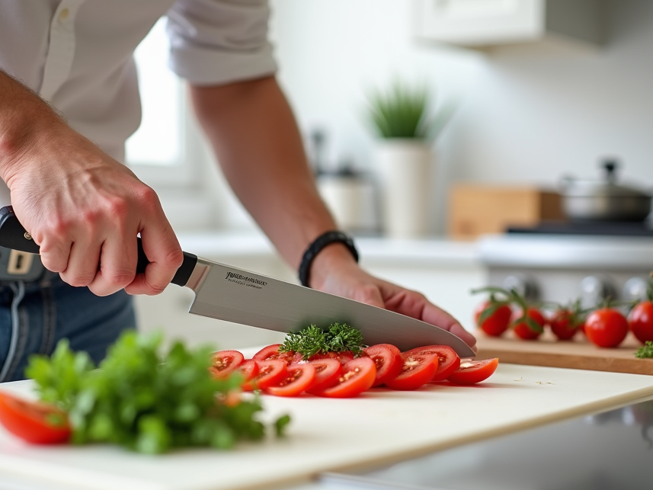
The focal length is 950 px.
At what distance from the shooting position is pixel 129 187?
33.5 inches

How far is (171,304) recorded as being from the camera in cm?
252

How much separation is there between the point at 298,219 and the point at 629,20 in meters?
1.96

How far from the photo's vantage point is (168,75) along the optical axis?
356 cm

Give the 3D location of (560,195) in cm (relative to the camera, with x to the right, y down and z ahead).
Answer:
(73, -15, 297)

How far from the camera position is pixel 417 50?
10.9 feet

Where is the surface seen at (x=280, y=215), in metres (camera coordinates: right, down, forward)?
(-0.07, -0.04, 1.39)

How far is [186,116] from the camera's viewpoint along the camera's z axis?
3666 millimetres

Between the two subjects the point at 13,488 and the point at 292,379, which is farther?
the point at 292,379

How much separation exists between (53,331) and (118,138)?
0.93ft

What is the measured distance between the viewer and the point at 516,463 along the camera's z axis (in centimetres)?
67

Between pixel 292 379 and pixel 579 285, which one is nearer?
pixel 292 379

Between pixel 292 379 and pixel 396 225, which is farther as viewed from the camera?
pixel 396 225

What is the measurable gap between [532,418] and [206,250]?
177 cm

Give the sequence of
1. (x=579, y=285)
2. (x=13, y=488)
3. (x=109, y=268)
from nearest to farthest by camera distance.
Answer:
(x=13, y=488), (x=109, y=268), (x=579, y=285)

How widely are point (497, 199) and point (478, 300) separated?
548 mm

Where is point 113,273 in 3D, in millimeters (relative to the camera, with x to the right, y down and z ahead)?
(-193, 26, 859)

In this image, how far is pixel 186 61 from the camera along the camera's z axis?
146 cm

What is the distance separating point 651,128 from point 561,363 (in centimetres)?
191

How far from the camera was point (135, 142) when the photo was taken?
346 centimetres

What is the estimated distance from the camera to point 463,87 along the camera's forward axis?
3.22 metres

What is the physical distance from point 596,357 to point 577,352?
0.05 meters

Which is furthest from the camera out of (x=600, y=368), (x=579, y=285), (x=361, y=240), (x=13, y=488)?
(x=361, y=240)
